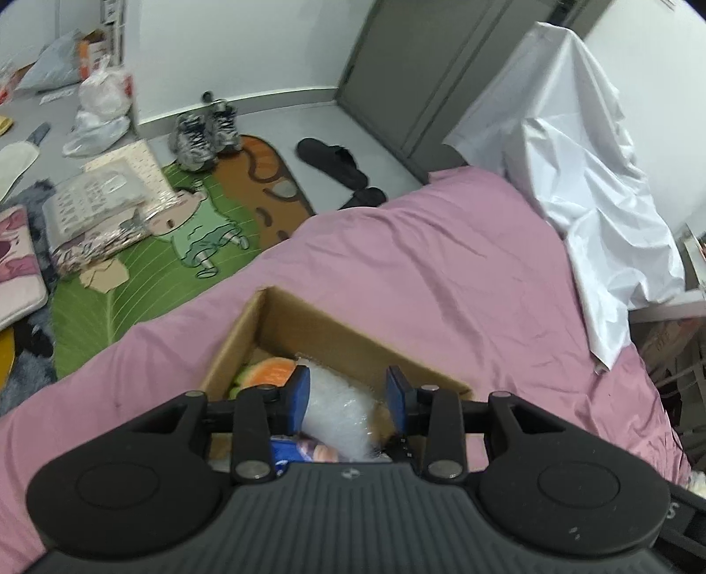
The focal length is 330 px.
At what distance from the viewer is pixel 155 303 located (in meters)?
0.660

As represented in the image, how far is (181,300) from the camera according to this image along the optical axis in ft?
2.252

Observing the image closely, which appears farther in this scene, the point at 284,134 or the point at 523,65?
the point at 284,134

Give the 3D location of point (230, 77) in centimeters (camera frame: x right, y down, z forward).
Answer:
(-42.6, -77.6, 92.7)

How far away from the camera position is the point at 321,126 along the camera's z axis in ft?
3.978

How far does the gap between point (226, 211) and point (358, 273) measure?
2.190ft

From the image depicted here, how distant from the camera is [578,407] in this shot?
33.5cm

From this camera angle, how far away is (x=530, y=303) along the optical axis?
0.393 m

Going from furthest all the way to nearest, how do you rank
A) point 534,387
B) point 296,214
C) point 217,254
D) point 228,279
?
point 296,214 > point 217,254 > point 534,387 > point 228,279

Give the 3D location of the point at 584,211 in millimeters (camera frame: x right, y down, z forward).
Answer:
(466, -167, 518)

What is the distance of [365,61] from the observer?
1.142 metres

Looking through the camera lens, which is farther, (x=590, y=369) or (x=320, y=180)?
(x=320, y=180)

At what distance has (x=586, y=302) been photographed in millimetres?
427

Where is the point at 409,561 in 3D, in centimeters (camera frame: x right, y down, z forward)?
(0.9, 4.0, 3.7)

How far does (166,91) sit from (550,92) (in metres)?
1.082

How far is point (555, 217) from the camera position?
50.6 centimetres

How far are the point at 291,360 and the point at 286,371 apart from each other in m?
0.012

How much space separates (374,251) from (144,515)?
0.321m

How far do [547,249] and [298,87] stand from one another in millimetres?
1200

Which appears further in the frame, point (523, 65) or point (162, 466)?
point (523, 65)

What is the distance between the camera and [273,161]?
39.66 inches

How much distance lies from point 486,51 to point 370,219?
3.052 ft

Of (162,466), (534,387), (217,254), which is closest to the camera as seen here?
(162,466)
